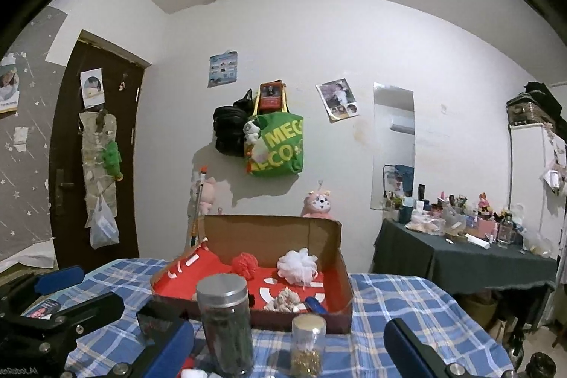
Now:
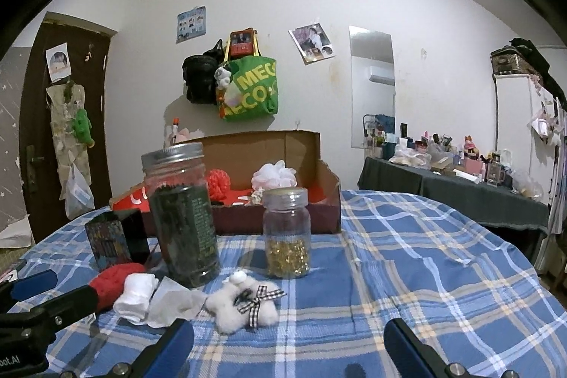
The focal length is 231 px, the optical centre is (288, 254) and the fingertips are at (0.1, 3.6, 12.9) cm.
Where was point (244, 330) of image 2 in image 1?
out of view
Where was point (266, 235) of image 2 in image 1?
[291, 341]
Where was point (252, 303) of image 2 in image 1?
out of view
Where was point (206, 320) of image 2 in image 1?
out of view
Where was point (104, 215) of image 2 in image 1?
[153, 307]
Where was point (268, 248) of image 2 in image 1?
[293, 360]
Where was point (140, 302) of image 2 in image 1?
out of view
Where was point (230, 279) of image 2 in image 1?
out of view
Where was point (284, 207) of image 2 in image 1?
[308, 326]
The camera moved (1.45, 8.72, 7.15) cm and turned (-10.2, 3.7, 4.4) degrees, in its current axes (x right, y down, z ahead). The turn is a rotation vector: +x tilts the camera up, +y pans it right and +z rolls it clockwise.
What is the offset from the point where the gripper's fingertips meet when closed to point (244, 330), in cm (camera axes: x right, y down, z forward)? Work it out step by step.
In image 1: out of view, so can't triangulate
Depth by eye: about 15.8 cm
Right of the camera: about -3.1 cm
Down from the camera: about 5.5 cm
Offset = (right, down, depth) - fingertips = (-3.1, 5.5, 15.8) - (0.1, 3.6, 12.9) = (-3.2, 1.9, 2.9) cm
Is that point where the fingertips would close? no
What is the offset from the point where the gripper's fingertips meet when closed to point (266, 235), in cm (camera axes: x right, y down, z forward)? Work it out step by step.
In image 1: (291, 341)
Lens distortion: too large to triangulate
Depth by eye: about 21.0 cm
Right of the camera = (x - centre x) * depth / focal length = (266 - 288) * 21.0 / 231 = -2.0 cm
Down from the camera = (y - centre y) * depth / focal length = (235 - 254) * 21.0 / 231 = -1.7 cm
Offset = (right, down, depth) - fingertips = (-2.0, -1.7, 21.0) - (0.1, 3.6, 12.9) = (-2.1, -5.3, 8.1) cm
Is that point where the fingertips would close? no
